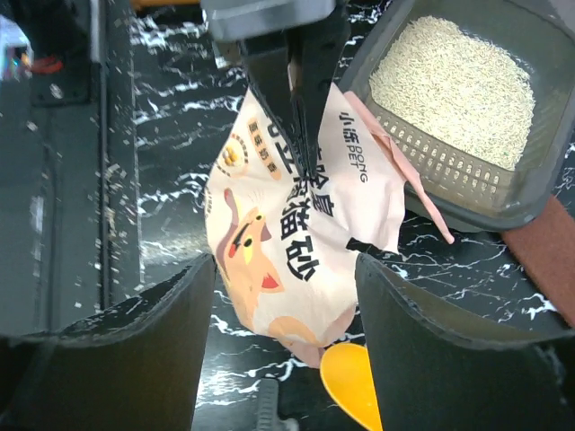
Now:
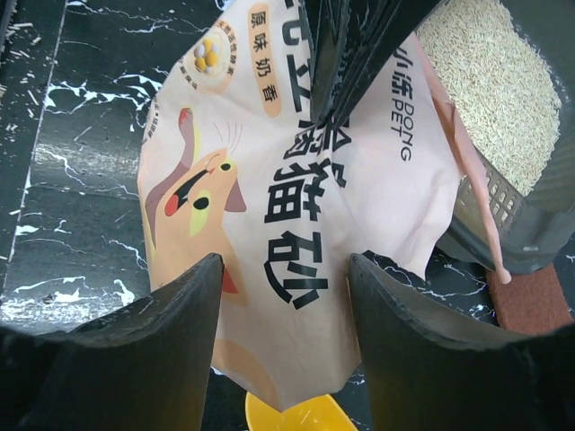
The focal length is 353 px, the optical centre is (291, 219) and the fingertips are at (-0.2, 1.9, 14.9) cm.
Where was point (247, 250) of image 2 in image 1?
[277, 259]
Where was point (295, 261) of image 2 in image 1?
[300, 255]
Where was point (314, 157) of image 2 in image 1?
[302, 198]
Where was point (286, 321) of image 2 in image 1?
[304, 290]
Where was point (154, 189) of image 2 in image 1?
[219, 245]
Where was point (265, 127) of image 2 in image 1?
[276, 187]
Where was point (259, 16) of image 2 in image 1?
[253, 125]
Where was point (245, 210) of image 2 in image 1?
[271, 237]
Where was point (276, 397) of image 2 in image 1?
[314, 338]
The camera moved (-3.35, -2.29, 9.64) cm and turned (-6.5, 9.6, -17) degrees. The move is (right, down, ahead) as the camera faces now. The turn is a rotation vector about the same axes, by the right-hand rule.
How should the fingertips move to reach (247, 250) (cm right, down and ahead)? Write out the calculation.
Match in image 1: (277, 259)
Lens distortion: small
Corrected for the turn = (277, 259) rotated by (6.5, -9.6, 17) degrees = (212, 205)
Disparity in y = 205 − 250 = -45 px
Pixels from centre = 205 − 219 = -14 px
Depth = (focal length × move down − pixels from centre × move ahead) ÷ disparity = (353 × (-2.29) − (-14) × 9.64) ÷ (-45) = (-808.37 − (-134.96)) ÷ (-45) = -673.41 ÷ (-45) = 15.0 cm
Right of the camera = (x − centre x) × depth ÷ focal length = (247 − 291) × 15.0 ÷ 353 = -1.9 cm
Down from the camera = (y − centre y) × depth ÷ focal length = (250 − 219) × 15.0 ÷ 353 = 1.3 cm
From the fingertips = (right, down, depth) − fingertips = (-1.9, 1.3, 15.0) − (-0.2, 1.9, 14.9) = (-1.7, -0.6, 0.1) cm
Is that point where the fingertips would close? maybe
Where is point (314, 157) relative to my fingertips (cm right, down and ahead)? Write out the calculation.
Match in image 1: (302, 198)
Lens distortion: small
Corrected for the turn = (302, 198) rotated by (6.5, -9.6, 17) degrees = (255, 153)
Disparity in x = 255 − 314 = -59 px
Pixels from centre = 255 − 291 = -36 px
Depth = (focal length × move right − pixels from centre × move ahead) ÷ disparity = (353 × (-3.35) − (-36) × 9.64) ÷ (-59) = (-1182.55 − (-347.04)) ÷ (-59) = -835.51 ÷ (-59) = 14.2 cm
Right of the camera = (x − centre x) × depth ÷ focal length = (314 − 291) × 14.2 ÷ 353 = 0.9 cm
Down from the camera = (y − centre y) × depth ÷ focal length = (157 − 219) × 14.2 ÷ 353 = -2.5 cm
From the fingertips = (right, down, depth) − fingertips = (0.9, -2.5, 14.2) − (-0.2, 1.9, 14.9) = (1.1, -4.4, -0.7) cm
Is that point where the fingertips would close? no
